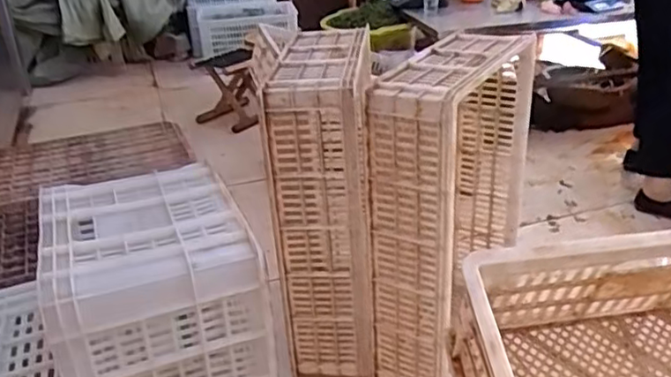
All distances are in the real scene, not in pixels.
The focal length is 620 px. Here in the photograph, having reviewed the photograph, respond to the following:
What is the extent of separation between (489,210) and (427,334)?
1.416 ft

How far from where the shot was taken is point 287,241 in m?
1.159

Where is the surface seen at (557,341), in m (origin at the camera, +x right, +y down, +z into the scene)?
(0.261, 0.179, 0.722)

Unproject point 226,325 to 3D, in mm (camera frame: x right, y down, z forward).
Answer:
(-147, 184, 832)

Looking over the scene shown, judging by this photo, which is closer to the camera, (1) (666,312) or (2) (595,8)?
(1) (666,312)

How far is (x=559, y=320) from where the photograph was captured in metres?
0.725

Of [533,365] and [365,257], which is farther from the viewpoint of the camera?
[365,257]

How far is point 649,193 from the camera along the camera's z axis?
1906 mm

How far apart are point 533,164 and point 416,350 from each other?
4.130ft

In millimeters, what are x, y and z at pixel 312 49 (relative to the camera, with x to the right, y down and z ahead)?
(-47, -286, 1281)

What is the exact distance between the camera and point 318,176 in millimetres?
1084

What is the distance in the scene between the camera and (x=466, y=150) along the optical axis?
144.9cm

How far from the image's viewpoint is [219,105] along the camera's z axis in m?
2.794

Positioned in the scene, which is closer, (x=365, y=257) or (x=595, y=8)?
(x=365, y=257)

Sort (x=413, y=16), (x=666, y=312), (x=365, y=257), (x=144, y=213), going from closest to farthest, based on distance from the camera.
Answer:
(x=666, y=312) < (x=144, y=213) < (x=365, y=257) < (x=413, y=16)

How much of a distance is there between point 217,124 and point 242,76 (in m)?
0.246

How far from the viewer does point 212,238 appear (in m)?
0.844

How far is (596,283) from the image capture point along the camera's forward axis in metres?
0.673

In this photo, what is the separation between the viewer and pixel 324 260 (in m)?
1.169

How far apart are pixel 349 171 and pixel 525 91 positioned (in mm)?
482

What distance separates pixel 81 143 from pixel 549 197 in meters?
1.454

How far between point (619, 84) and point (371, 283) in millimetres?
1914

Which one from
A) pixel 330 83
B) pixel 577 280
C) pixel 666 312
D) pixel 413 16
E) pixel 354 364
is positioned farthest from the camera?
pixel 413 16
